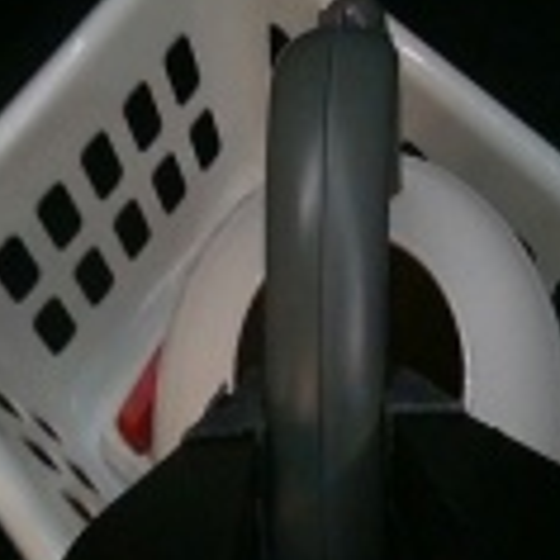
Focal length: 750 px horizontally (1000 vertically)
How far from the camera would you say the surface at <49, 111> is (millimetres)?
295
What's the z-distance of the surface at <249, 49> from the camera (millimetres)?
345
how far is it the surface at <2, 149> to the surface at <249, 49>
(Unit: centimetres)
11.7
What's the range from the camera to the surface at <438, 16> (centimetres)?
44.6
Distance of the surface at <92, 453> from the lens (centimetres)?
35.2
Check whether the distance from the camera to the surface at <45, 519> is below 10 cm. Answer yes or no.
No
